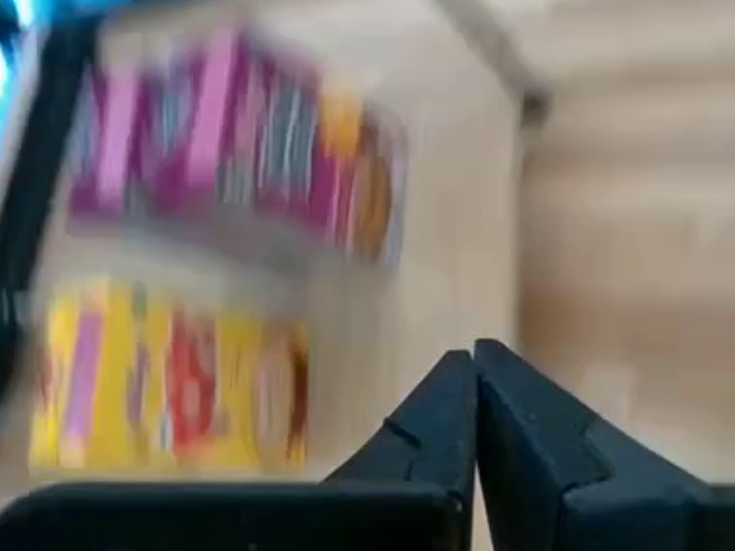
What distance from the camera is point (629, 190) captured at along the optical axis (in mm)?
304

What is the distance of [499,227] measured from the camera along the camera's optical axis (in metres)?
0.30

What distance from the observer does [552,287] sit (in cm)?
31.8

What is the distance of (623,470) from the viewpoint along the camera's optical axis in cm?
6.1

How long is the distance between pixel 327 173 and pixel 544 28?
0.546ft

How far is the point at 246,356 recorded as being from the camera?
1.080 feet

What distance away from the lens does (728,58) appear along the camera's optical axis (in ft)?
0.95

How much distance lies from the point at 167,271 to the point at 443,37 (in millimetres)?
286

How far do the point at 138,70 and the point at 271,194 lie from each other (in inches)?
3.50

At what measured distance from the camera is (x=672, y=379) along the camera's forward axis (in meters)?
0.28

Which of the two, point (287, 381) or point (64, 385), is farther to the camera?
point (287, 381)

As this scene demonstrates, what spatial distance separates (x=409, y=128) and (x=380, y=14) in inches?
5.59

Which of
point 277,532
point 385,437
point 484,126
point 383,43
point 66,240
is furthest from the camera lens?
point 66,240

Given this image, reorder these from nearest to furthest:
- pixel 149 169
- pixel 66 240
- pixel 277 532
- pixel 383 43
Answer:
pixel 277 532, pixel 149 169, pixel 383 43, pixel 66 240

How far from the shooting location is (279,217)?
0.899ft

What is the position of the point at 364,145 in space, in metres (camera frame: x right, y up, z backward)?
(-0.001, 0.065, -0.313)

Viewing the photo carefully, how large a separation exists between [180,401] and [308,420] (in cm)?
7.7

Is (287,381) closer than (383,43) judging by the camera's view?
Yes

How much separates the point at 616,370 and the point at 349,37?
0.30 metres

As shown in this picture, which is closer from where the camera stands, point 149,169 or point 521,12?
point 149,169

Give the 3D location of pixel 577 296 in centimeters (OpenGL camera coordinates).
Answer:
(10.6, -1.1, -31.0)

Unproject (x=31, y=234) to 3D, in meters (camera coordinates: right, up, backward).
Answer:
(-0.338, 0.042, -0.656)

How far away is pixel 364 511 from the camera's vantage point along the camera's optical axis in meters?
0.04
